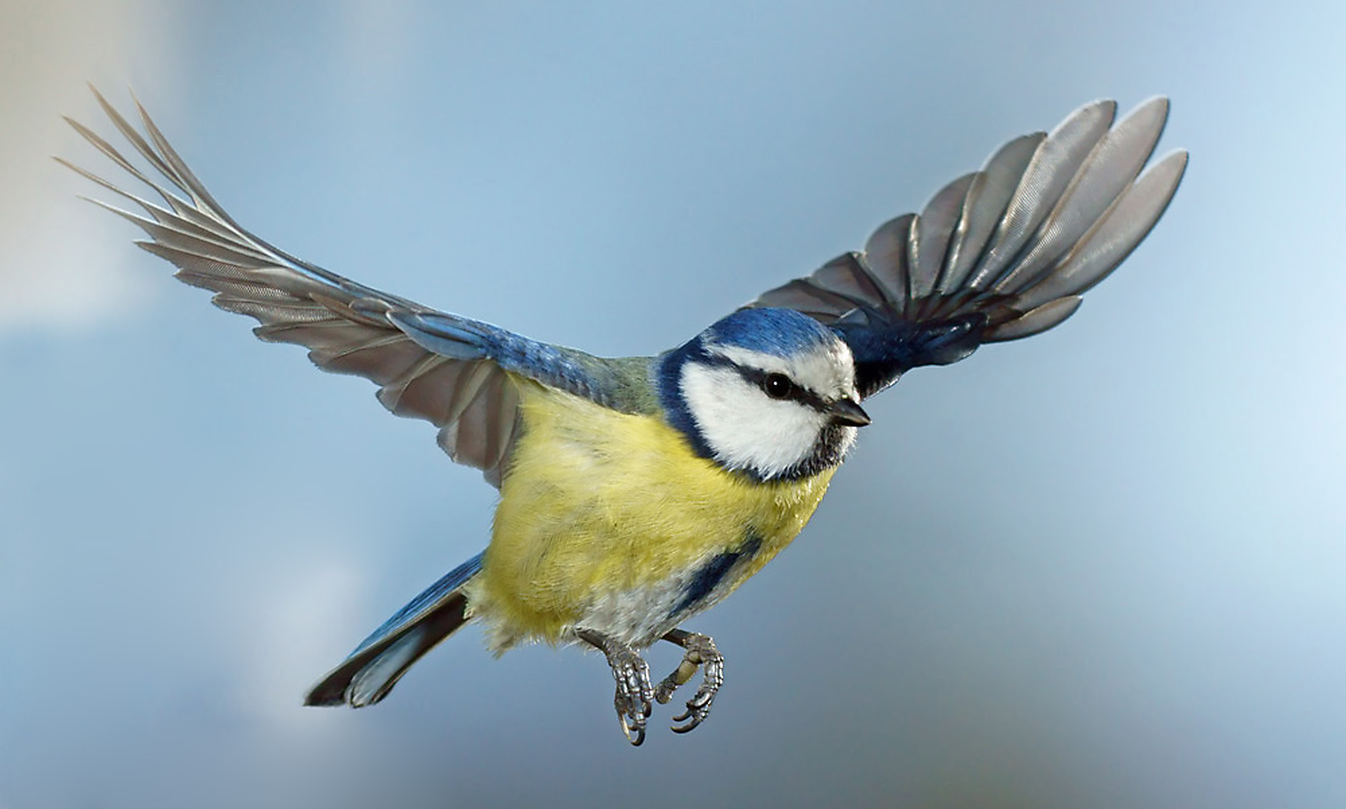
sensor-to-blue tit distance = 0.282 m.
